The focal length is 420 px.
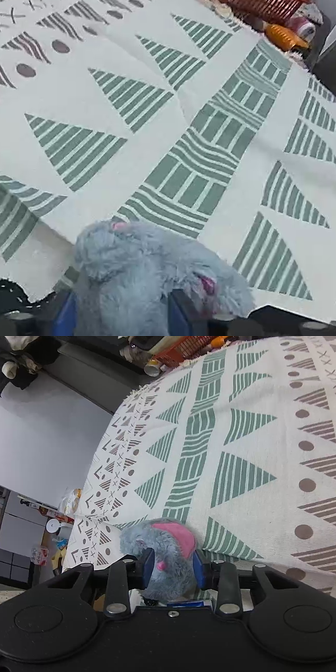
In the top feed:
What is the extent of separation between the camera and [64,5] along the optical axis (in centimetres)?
39.1

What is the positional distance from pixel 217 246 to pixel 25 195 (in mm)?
127

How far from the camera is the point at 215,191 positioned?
310 millimetres

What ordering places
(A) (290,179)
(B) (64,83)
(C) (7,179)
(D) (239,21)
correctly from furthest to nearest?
(D) (239,21) > (A) (290,179) > (B) (64,83) > (C) (7,179)

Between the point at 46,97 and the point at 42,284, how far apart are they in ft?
0.505

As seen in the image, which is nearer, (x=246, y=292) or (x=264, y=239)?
(x=246, y=292)

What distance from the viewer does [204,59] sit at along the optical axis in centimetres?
42.9

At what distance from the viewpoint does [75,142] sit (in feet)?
0.960

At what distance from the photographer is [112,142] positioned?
0.306 m

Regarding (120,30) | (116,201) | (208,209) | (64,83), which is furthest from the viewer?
(120,30)

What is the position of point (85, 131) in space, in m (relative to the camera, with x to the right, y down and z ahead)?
(-0.060, -0.027, 0.302)

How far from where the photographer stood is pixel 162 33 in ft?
1.391

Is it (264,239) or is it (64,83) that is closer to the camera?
(264,239)

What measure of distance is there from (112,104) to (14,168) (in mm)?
106

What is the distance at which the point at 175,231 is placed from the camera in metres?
0.268

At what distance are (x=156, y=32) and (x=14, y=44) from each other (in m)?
0.151

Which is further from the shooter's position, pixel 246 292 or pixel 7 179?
pixel 7 179

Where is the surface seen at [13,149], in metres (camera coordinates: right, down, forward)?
(-0.103, -0.014, 0.267)

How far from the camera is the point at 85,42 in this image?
1.201ft

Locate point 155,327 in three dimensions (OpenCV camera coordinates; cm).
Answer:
(-0.4, 6.3, 15.8)

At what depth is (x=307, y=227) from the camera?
32.7cm

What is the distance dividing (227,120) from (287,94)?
121mm

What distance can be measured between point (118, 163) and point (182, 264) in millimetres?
137
